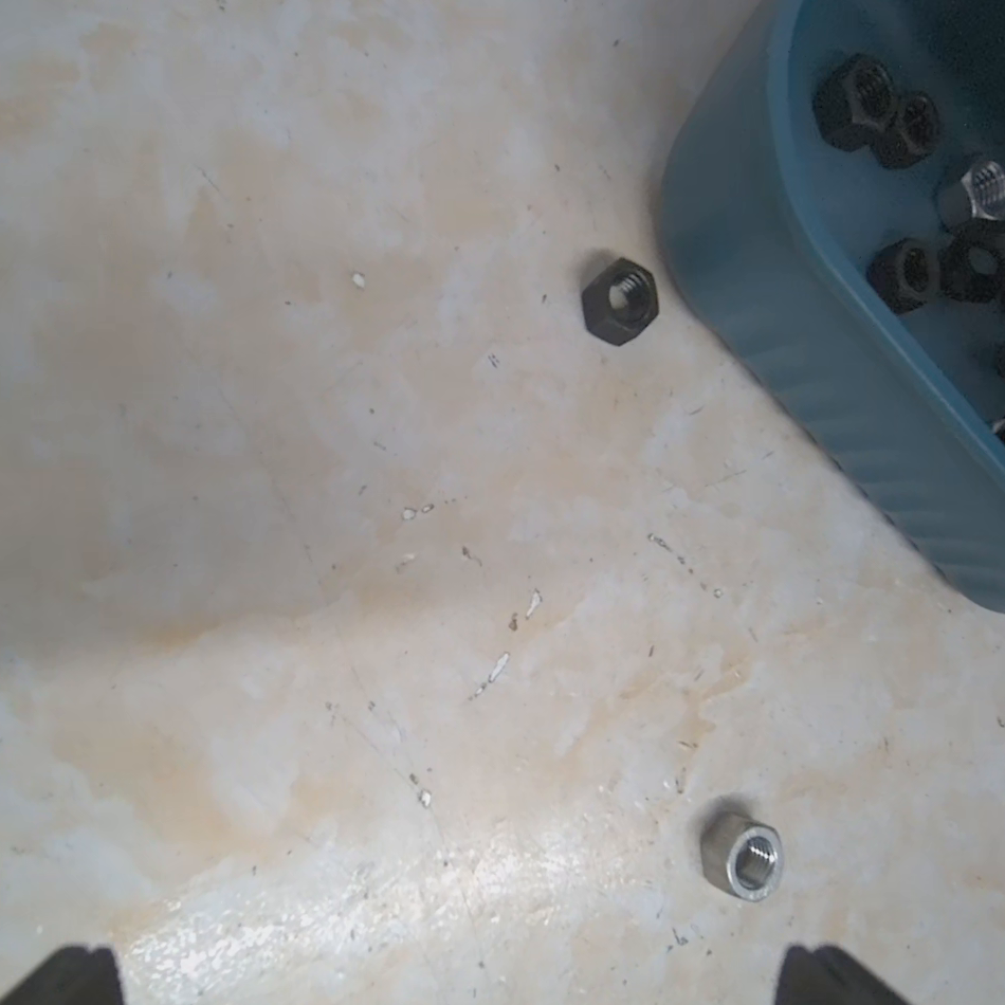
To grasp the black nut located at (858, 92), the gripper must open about 3.1 cm.
